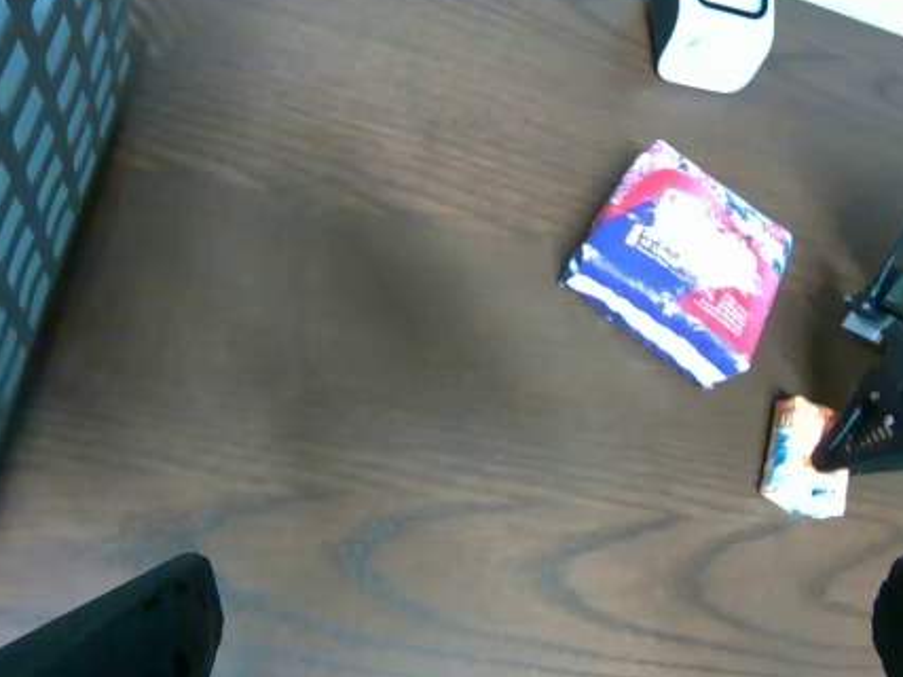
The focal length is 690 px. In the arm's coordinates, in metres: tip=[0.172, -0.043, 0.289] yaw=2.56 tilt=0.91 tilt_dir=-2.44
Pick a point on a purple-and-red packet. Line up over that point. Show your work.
Purple-and-red packet: pixel (675, 267)
Where the gripper would land: (339, 628)
Gap right in the image ≈ 0.186 m
Gap up in the image ≈ 0.227 m
Image right, in the arm's axes = (cos(yaw), sin(yaw)) = (cos(2.56), sin(2.56)) = (-0.836, 0.549)
Image up, in the arm's axes = (-sin(yaw), cos(yaw)) = (-0.549, -0.836)
Move = gap right · image right + gap up · image up = 0.186 · (-0.836, 0.549) + 0.227 · (-0.549, -0.836) = (-0.280, -0.088) m
Goal = tip + move = (0.172, -0.043) + (-0.280, -0.088) = (-0.108, -0.131) m
Length of the move = √((-0.280)² + (-0.088)²) = 0.294 m
Lined up already (within 0.02 m)? 0.294 ≥ 0.02, so no
